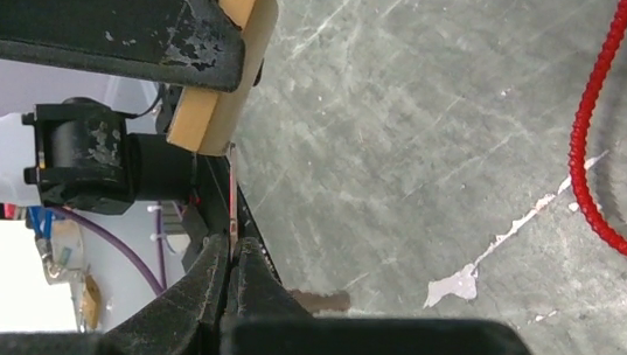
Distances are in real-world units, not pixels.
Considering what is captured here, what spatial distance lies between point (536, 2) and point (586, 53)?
0.03m

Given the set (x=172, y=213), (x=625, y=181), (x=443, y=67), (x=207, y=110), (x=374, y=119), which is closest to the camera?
(x=207, y=110)

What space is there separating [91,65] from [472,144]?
19.4 cm

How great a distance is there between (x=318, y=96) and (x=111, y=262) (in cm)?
48.6

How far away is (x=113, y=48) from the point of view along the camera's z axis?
11.1cm

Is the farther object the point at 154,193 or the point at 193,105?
the point at 154,193

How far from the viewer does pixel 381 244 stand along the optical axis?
0.30 m

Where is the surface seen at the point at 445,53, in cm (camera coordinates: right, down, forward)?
(6.7, -6.4, 26.9)

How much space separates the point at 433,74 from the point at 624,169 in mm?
102

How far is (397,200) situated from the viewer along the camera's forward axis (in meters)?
0.29

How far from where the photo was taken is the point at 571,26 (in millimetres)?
222

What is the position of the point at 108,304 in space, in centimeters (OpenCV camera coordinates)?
(-29.8, 18.4, 70.4)

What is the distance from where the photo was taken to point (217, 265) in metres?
0.11

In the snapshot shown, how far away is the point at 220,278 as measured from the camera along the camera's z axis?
4.11 inches

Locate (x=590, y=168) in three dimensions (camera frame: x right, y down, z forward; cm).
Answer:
(10.9, -0.3, 21.4)

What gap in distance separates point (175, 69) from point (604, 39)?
177 mm

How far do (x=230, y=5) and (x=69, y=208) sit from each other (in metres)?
0.34

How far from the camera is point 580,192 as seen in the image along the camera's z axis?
0.21m

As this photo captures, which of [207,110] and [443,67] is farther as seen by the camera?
[443,67]

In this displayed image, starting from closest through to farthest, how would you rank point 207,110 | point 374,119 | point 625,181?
point 207,110 → point 625,181 → point 374,119

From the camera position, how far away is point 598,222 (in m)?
0.20

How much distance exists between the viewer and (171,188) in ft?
1.47

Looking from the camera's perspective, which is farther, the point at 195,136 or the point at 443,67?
the point at 443,67
